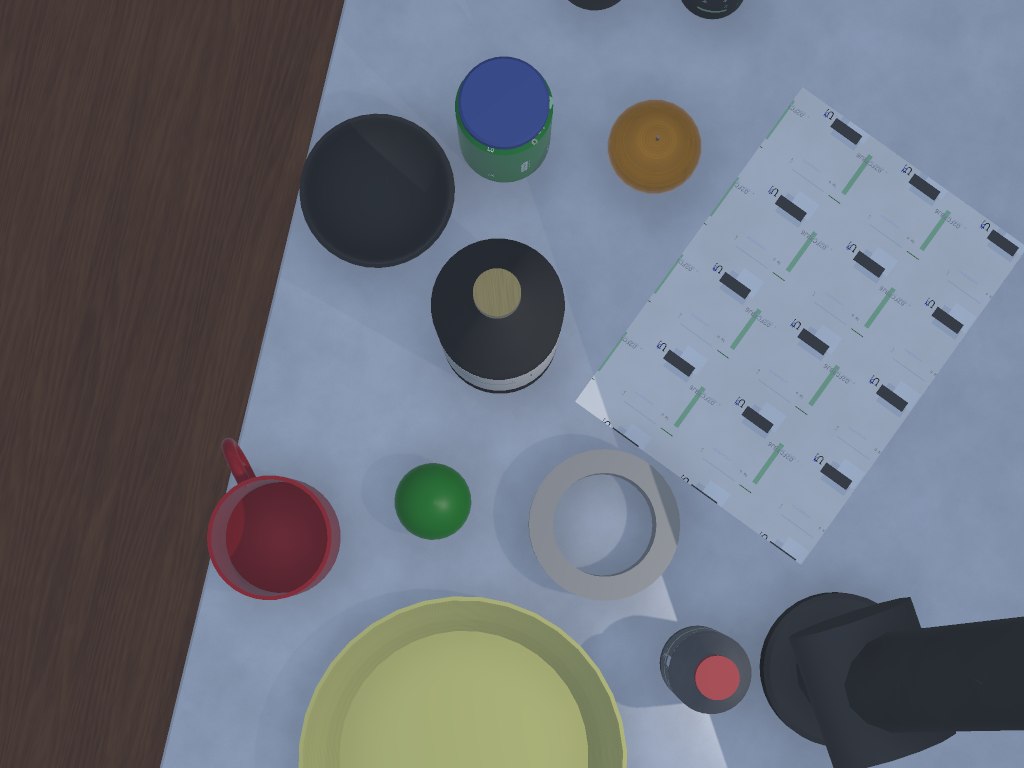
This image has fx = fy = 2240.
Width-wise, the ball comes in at 6 centimeters.
